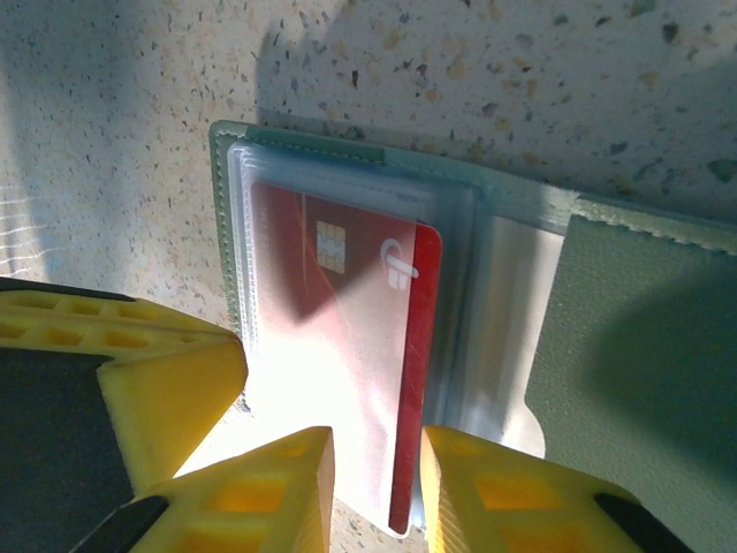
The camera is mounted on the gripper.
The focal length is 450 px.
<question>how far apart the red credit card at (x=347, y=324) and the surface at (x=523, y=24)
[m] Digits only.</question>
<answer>0.069</answer>
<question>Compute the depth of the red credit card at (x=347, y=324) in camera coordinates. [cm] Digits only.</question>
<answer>10.6</answer>
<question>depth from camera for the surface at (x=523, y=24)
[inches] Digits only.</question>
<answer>3.0</answer>
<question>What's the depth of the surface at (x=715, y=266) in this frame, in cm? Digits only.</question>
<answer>6.3</answer>
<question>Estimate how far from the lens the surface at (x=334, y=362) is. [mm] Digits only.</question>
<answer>114</answer>
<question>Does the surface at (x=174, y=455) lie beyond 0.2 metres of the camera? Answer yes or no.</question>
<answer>no</answer>
